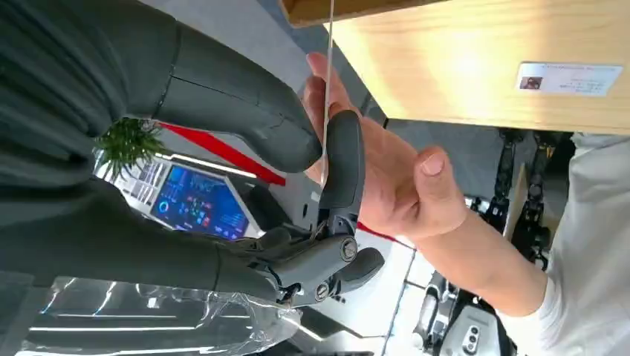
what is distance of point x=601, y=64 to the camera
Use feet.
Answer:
1 foot
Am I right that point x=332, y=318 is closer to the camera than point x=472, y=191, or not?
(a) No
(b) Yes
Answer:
a
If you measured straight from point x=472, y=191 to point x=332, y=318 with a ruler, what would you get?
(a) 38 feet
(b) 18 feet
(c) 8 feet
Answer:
c
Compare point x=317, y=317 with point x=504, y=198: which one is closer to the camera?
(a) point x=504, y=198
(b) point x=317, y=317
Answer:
a
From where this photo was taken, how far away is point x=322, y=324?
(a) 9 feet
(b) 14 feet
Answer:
b
